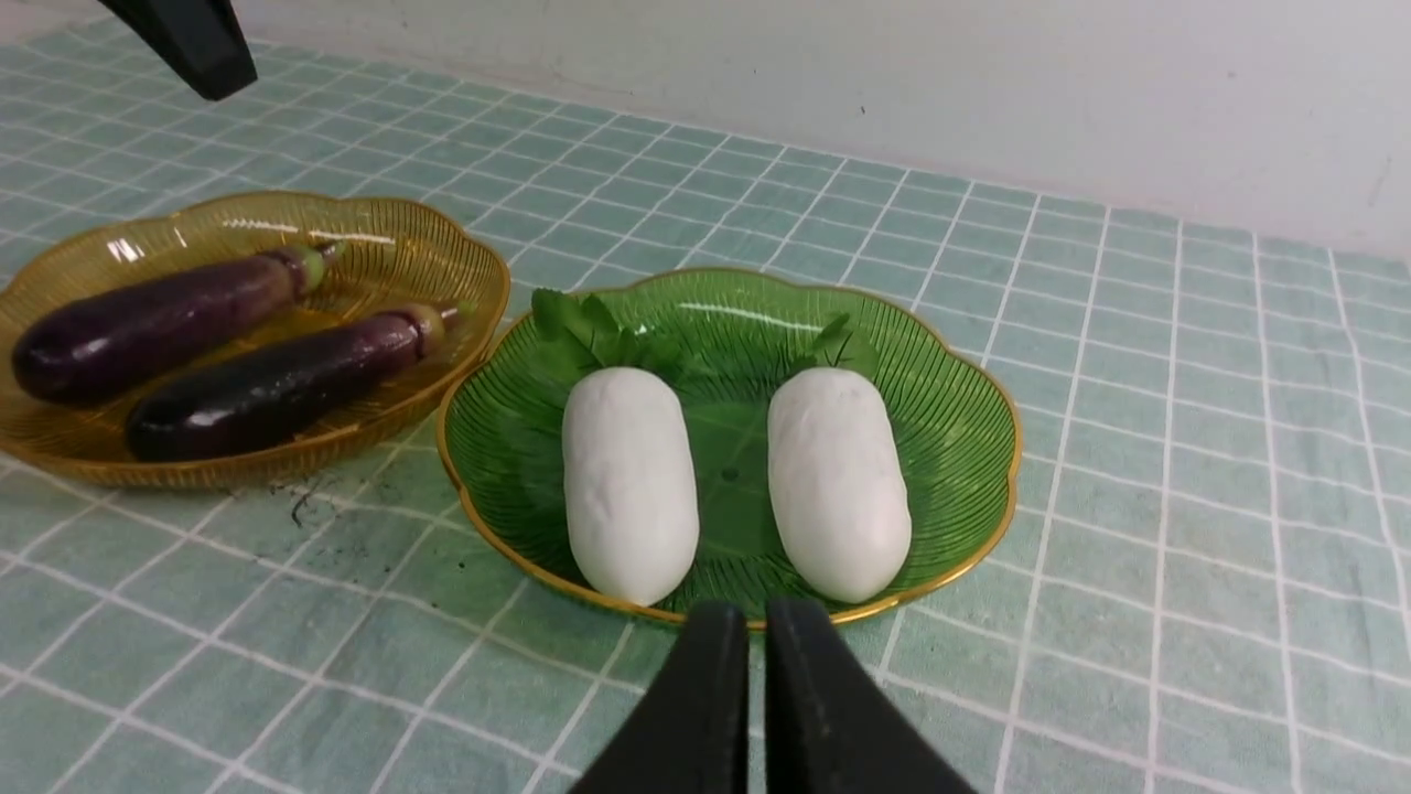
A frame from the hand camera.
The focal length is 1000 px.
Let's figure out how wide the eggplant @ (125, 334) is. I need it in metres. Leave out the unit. 0.043
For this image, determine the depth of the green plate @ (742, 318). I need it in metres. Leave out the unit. 0.522
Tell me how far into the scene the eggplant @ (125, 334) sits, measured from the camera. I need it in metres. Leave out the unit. 0.470
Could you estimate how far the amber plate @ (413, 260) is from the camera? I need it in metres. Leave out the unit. 0.583
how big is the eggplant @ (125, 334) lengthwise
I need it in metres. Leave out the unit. 0.182
